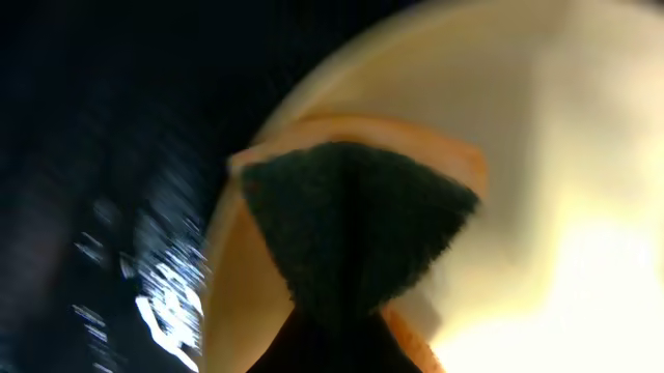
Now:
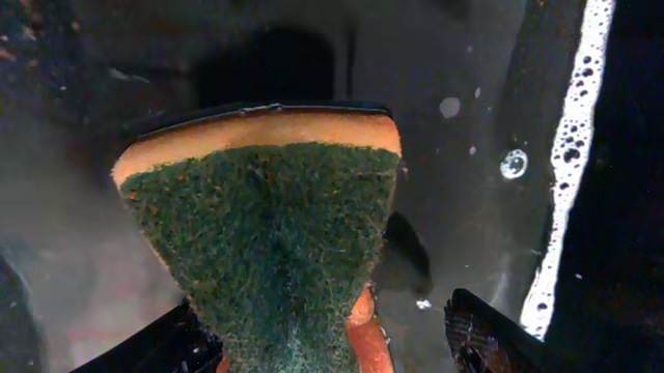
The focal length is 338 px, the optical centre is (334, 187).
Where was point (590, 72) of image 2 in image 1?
out of view
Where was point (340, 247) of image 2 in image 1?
moved
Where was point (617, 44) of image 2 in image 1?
out of view
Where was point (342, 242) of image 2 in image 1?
moved
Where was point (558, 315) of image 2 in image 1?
out of view
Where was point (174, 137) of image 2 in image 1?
moved
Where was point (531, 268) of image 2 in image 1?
out of view
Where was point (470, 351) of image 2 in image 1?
on the gripper
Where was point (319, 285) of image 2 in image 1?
moved
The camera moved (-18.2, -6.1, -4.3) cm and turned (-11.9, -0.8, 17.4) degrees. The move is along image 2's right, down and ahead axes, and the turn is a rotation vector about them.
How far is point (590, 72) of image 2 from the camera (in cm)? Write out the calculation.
Match in image 1: out of view, so can't triangulate
Estimated depth ≈ 9.2 cm
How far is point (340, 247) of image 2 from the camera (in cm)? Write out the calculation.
Match in image 1: it moved, so can't triangulate
Estimated depth ≈ 6.5 cm
